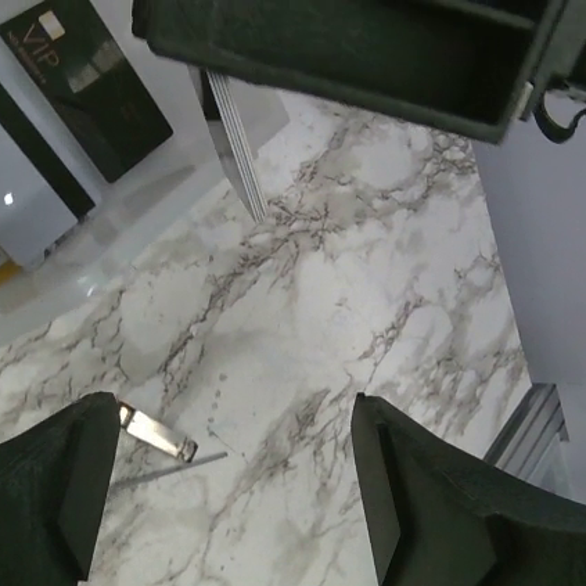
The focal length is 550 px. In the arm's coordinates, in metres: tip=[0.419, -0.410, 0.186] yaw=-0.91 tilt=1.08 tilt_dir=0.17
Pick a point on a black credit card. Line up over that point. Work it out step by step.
Black credit card: pixel (61, 40)
Where the gripper would land: (32, 381)
Gap right in the picture ≈ 0.009 m
Gap up in the picture ≈ 0.169 m
Picture right, in the arm's axes = (cos(yaw), sin(yaw)) = (cos(-0.91), sin(-0.91)) = (0.614, -0.790)
Picture up, in the arm's axes = (-sin(yaw), cos(yaw)) = (0.790, 0.614)
Move = gap right × picture right + gap up × picture up = 0.009 × (0.614, -0.790) + 0.169 × (0.790, 0.614) = (0.139, 0.097) m
New position = tip + move = (0.419, -0.410) + (0.139, 0.097) = (0.558, -0.313) m
Length of the move = √(0.139² + 0.097²) = 0.169 m
Lined up already (within 0.02 m)? 0.169 ≥ 0.02, so no
